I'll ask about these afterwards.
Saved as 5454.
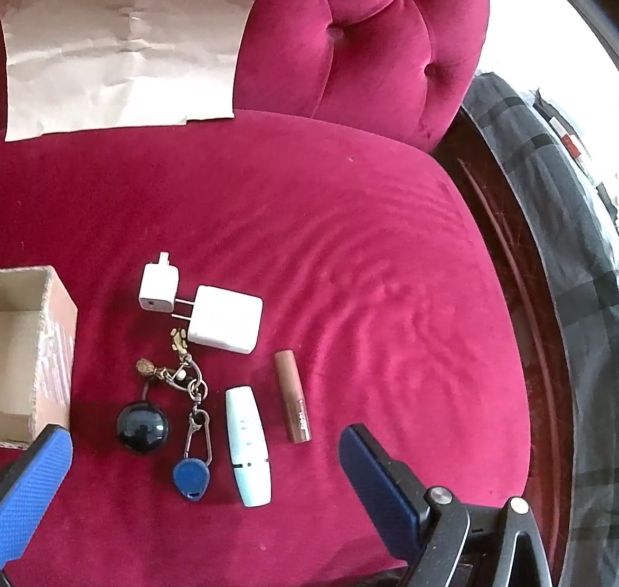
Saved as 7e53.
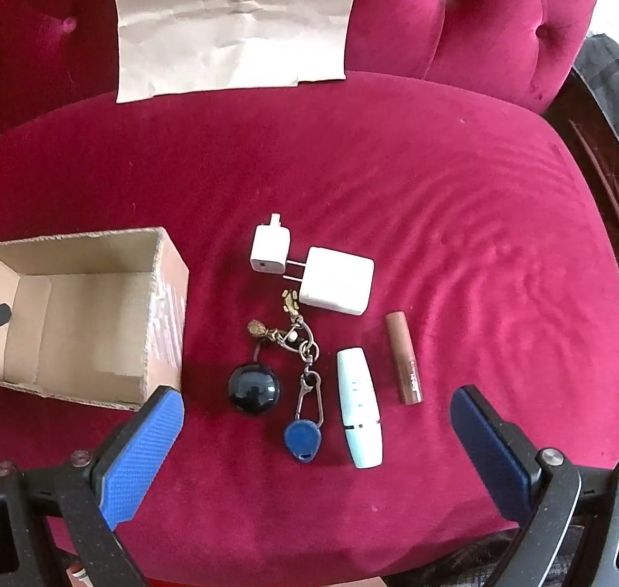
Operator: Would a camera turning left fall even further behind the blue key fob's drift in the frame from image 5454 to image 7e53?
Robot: yes
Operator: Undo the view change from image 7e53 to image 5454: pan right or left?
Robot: left
